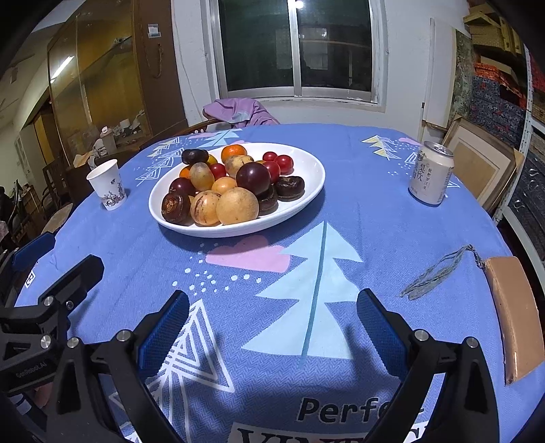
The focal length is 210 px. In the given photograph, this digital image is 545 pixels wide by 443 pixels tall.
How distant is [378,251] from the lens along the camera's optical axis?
213mm

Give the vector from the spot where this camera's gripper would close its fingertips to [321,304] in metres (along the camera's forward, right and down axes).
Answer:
(0.046, 0.041, 0.027)

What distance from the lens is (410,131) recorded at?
1.11 meters

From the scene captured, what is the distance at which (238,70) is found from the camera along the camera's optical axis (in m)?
1.17

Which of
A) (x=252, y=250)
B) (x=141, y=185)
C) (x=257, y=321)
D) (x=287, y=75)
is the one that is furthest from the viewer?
(x=287, y=75)

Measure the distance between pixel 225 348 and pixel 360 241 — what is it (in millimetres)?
179

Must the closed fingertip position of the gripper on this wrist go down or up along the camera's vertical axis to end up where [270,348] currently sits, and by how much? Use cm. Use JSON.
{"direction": "down", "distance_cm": 5.5}

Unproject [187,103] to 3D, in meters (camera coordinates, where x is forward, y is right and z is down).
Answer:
(1.227, -0.632, -0.939)

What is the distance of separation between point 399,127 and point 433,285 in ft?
4.62

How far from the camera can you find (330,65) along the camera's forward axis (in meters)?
1.04

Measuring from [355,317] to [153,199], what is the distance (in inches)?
11.46

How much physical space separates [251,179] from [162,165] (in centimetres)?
34.9

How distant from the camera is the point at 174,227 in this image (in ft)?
0.68

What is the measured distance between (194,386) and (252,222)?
158 mm

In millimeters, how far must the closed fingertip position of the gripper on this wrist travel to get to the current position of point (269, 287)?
66

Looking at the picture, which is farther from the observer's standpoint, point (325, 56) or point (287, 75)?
point (287, 75)

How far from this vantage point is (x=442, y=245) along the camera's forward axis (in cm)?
20.6

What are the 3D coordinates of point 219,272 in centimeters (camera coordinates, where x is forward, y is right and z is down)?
(20.9, -5.6, 4.1)

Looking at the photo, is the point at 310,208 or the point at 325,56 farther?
the point at 325,56

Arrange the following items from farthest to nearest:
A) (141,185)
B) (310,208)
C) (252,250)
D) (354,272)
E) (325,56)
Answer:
1. (325,56)
2. (141,185)
3. (310,208)
4. (252,250)
5. (354,272)

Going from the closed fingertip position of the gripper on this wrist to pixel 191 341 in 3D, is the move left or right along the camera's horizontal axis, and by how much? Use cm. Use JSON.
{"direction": "left", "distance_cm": 7.2}

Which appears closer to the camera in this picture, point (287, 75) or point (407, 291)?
point (407, 291)

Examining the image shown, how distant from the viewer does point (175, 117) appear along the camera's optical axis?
1.17m

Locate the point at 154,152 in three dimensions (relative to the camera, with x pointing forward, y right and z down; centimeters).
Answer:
(53.3, -36.6, -24.3)

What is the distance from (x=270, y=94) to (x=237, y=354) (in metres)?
1.55

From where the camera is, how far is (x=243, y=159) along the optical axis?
305 millimetres

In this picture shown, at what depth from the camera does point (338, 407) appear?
0.350ft
